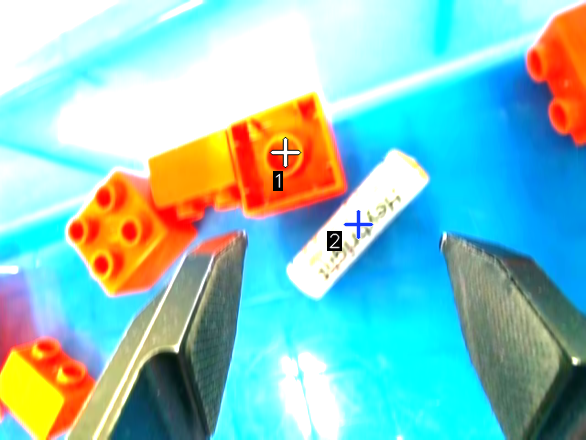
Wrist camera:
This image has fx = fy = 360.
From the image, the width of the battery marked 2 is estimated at 1.4 centimeters.
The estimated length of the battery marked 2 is 5.2 centimeters.
